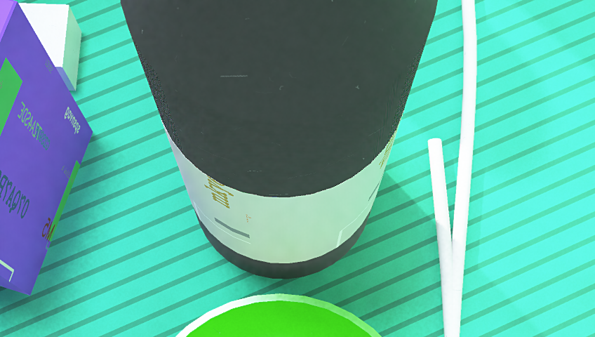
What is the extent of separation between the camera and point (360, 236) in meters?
0.497

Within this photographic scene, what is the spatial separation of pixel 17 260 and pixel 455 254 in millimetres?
202

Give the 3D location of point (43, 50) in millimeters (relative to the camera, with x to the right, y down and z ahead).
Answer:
(-101, -47, 408)

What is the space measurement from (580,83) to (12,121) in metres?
0.283

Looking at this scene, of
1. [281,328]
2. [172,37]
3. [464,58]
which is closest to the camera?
[172,37]

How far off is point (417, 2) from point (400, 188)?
24.4 centimetres

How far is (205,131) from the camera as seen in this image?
292 mm

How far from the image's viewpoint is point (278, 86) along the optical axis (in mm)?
258

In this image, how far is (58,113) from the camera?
0.449m

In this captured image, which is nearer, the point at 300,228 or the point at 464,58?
the point at 300,228

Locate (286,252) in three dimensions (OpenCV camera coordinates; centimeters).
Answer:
(-0.5, 3.5, 42.9)

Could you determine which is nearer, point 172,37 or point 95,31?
point 172,37

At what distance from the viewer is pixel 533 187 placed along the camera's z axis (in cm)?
50.4

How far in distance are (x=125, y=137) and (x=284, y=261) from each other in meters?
0.115

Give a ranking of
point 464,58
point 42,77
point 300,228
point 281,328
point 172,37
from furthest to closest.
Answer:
point 464,58 → point 281,328 → point 42,77 → point 300,228 → point 172,37

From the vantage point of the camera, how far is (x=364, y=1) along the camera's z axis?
249 mm

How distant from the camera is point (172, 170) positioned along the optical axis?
19.89 inches

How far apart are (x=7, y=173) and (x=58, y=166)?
6.3cm

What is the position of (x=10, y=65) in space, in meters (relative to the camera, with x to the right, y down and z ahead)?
(-0.106, -0.038, 0.378)

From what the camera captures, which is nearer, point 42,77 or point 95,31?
point 42,77

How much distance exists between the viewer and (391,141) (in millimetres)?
359

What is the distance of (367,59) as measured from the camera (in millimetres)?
261

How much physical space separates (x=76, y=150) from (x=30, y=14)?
6.9 centimetres
